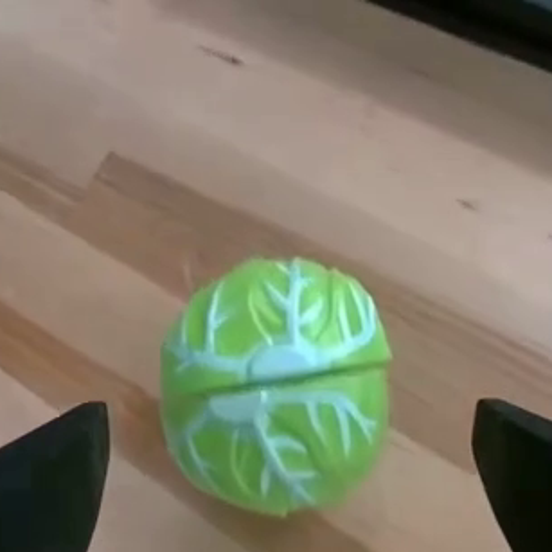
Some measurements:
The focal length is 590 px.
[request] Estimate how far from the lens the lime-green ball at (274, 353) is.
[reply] 109 mm
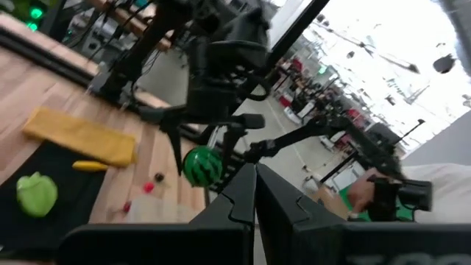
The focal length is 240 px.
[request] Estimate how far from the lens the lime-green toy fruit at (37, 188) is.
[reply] 399 mm
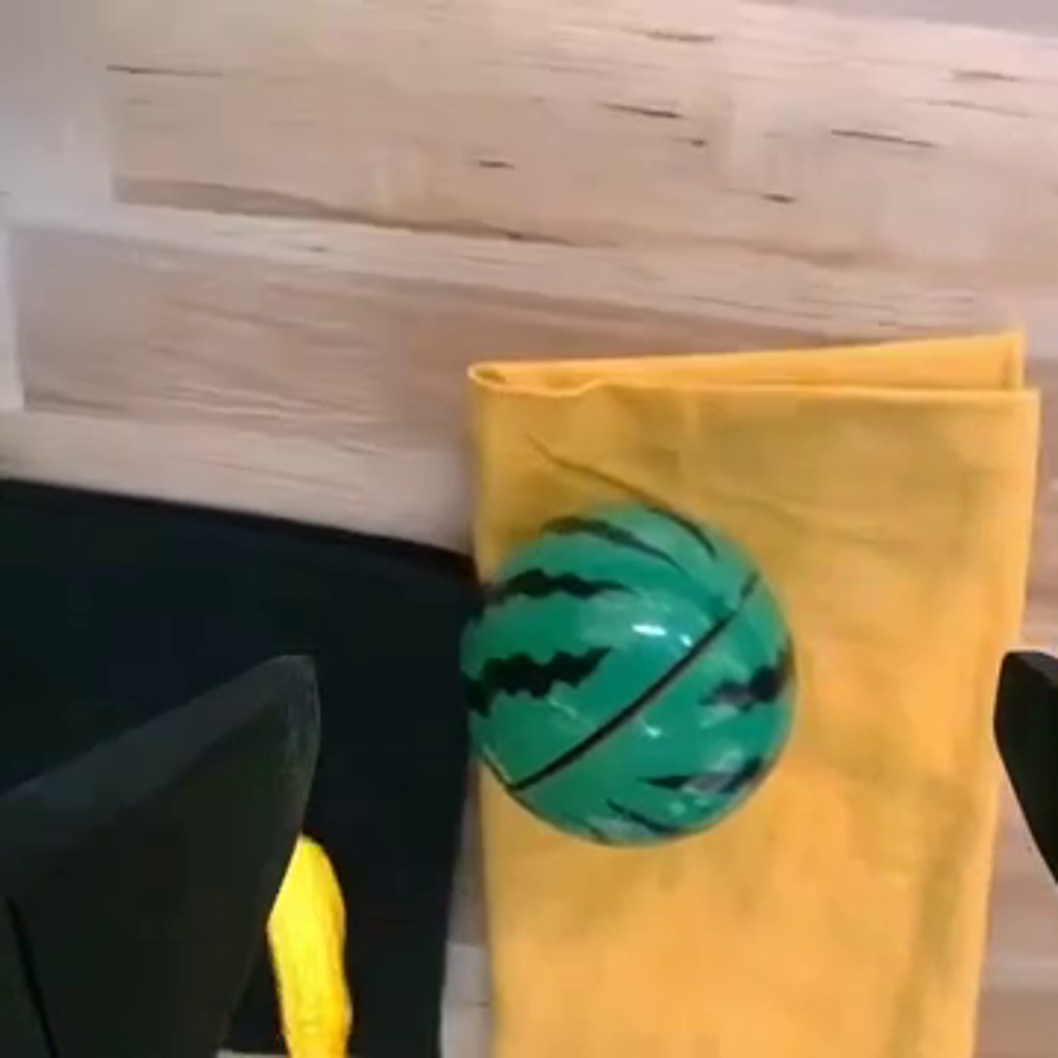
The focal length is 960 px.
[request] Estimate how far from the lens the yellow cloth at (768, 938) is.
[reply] 229 mm
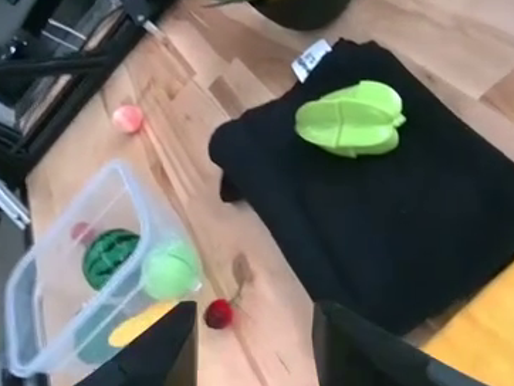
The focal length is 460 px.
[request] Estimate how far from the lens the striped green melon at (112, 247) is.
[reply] 390 mm
